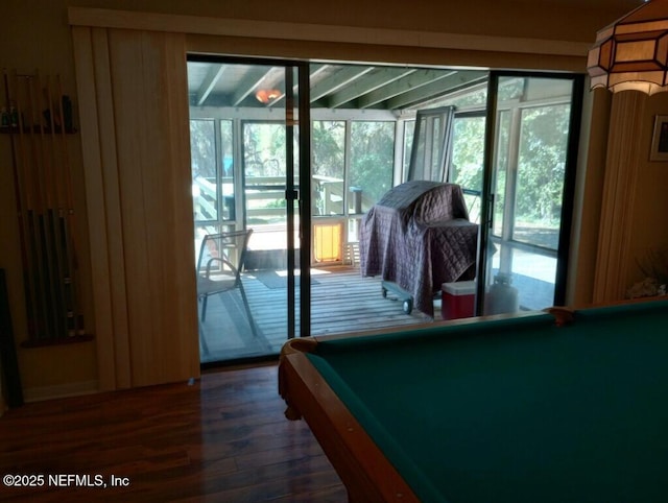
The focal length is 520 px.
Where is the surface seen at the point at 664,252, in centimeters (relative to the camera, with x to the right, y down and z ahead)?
(271, 0, 429)

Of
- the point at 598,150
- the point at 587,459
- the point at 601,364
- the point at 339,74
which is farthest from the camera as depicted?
the point at 339,74

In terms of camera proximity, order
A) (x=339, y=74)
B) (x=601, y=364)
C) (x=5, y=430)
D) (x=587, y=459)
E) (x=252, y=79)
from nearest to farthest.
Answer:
(x=587, y=459)
(x=601, y=364)
(x=5, y=430)
(x=252, y=79)
(x=339, y=74)

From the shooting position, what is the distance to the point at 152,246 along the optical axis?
10.4 ft

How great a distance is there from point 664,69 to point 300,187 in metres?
2.32

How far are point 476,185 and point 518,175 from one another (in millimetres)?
1899

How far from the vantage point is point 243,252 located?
364 cm

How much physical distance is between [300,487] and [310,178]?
1992mm

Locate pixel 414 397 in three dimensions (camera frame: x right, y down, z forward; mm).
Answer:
(234, 422, 1514)

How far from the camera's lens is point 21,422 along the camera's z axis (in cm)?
285

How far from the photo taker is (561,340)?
196 centimetres

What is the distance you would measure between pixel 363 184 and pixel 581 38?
3.79 metres

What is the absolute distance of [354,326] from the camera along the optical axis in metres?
4.62

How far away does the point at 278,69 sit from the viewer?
338 cm

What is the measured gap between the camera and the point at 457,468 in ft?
3.92

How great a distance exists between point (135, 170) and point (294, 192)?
1.03 m

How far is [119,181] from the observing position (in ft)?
9.91

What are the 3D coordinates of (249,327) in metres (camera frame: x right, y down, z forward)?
(-0.61, 0.55, 3.77)

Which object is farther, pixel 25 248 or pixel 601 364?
pixel 25 248

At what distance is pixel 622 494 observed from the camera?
109cm

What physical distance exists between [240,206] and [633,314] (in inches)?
93.8

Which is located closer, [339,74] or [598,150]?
[598,150]
